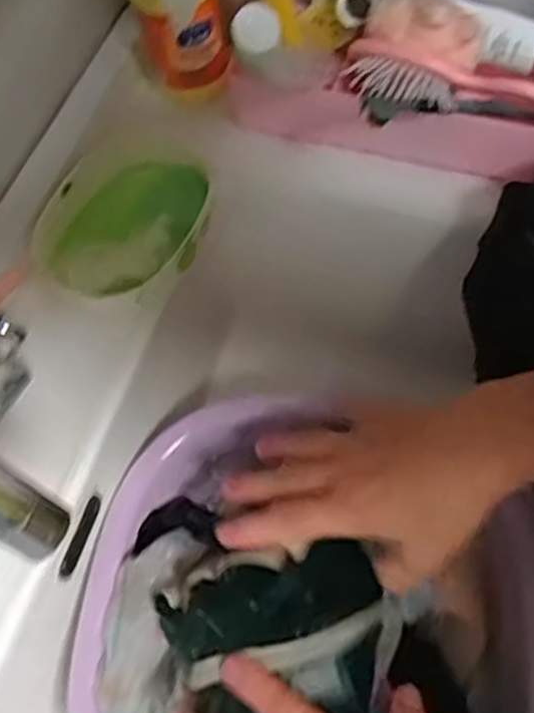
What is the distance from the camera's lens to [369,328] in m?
0.606

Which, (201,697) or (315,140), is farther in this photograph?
(315,140)

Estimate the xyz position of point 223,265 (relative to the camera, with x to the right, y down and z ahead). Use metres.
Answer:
(-0.035, -0.076, 0.615)

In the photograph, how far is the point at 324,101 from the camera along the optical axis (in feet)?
1.665

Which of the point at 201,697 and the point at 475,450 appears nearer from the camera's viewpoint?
the point at 475,450

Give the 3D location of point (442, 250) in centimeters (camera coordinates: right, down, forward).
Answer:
(12.9, -7.8, 54.1)

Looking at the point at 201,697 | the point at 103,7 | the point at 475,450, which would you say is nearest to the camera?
the point at 475,450

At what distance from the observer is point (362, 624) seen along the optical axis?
1.398 ft

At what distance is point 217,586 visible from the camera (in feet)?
1.485

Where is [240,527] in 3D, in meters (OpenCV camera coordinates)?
(-0.014, 0.092, 0.427)

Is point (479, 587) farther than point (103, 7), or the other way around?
point (103, 7)

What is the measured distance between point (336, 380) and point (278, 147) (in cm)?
20.4

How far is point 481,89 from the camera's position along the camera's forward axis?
442 mm

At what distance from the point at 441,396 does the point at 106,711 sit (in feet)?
1.062

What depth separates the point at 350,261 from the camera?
57.7cm

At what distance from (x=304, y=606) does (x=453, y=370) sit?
0.801ft

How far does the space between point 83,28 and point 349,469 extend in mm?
384

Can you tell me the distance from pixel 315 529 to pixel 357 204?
24.6 cm

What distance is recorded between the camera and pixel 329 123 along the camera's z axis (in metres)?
0.525

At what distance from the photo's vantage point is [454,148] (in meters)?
0.499

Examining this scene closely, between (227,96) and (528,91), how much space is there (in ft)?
0.747

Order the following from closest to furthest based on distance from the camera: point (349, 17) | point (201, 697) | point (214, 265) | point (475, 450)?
point (475, 450), point (201, 697), point (349, 17), point (214, 265)

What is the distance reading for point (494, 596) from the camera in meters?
0.480
